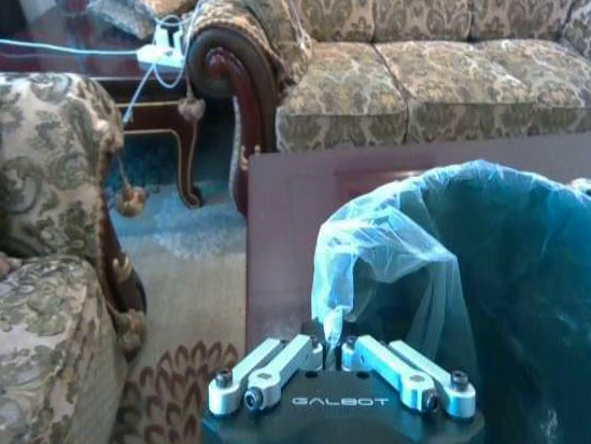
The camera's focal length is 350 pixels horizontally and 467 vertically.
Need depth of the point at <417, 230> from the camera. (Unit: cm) Depth: 21.1 centimeters.
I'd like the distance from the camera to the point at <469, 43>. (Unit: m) 1.792 meters.
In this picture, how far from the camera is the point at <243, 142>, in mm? 1362 millimeters from the camera.
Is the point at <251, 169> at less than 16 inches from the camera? No.
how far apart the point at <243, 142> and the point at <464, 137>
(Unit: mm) Approximately 896 millimeters.
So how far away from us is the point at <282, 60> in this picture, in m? The depth is 1.362 meters.
